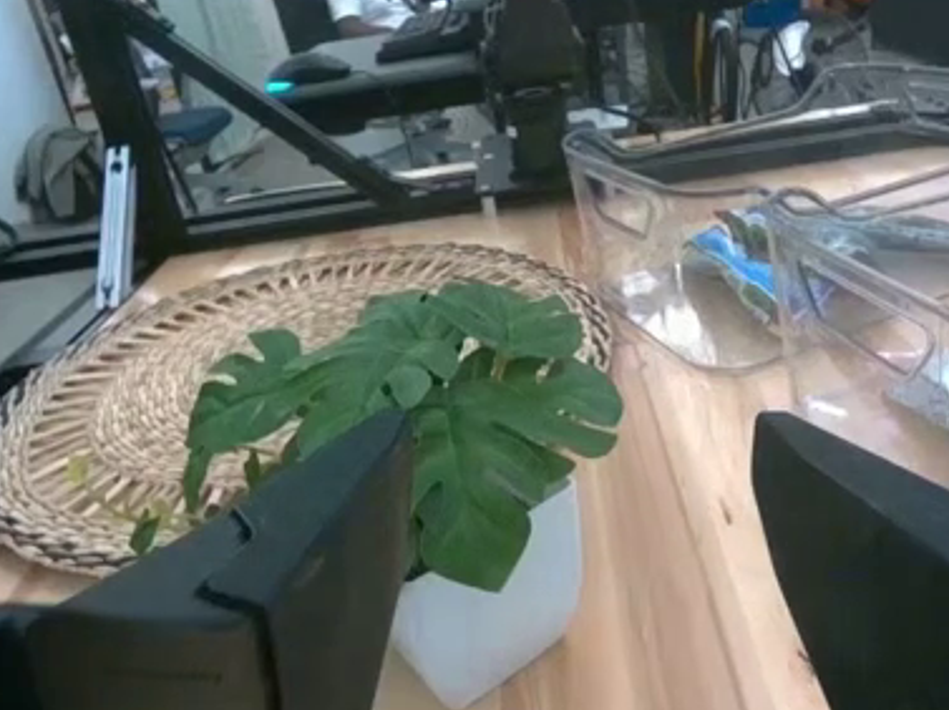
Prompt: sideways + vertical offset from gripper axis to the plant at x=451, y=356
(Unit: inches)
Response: 1.1in left / 1.5in down

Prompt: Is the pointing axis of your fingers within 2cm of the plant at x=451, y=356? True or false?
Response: false

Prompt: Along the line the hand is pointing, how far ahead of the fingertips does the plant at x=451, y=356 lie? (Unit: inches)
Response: 4.4in

